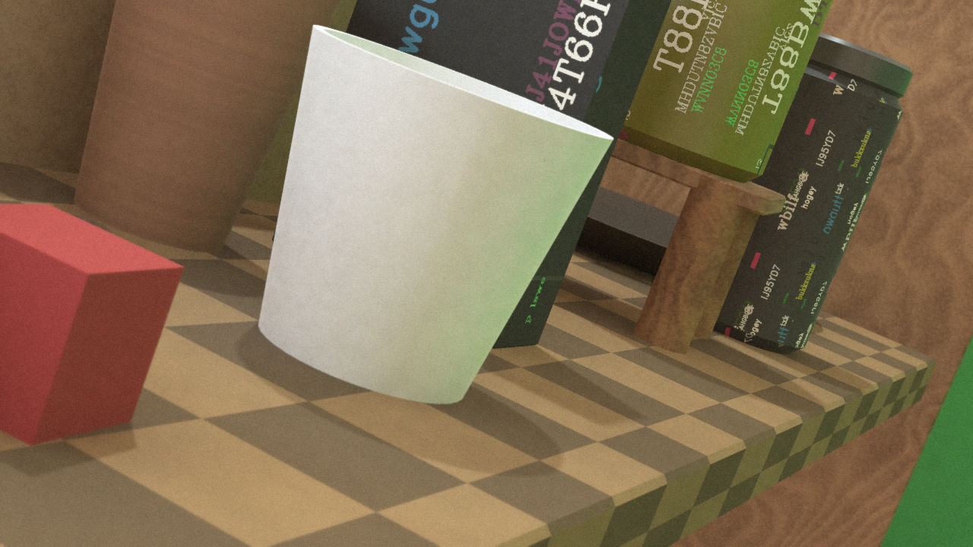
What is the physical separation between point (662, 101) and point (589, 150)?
0.762 ft

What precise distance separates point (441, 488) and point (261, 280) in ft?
0.51

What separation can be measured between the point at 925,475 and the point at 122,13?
137.56 inches

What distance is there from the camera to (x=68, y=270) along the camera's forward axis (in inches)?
10.83

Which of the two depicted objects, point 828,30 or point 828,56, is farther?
point 828,30

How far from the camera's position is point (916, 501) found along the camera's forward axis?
3716mm

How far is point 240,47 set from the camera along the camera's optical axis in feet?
1.51

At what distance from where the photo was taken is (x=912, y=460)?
999mm

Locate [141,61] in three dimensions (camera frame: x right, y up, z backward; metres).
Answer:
(-0.104, 0.064, -0.463)

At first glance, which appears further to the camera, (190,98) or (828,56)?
(828,56)

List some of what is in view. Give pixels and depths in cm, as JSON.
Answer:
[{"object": "jar", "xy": [817, 192], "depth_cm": 71.1}]

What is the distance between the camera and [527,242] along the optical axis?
1.317 feet

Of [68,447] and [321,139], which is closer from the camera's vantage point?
[68,447]

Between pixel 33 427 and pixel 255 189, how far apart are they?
33.8 cm

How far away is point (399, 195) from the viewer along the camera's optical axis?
385 millimetres

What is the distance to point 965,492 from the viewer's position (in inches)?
139.80

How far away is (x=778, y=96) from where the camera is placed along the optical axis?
636mm

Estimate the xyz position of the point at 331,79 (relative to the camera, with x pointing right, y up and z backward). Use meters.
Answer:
(-0.039, 0.049, -0.391)
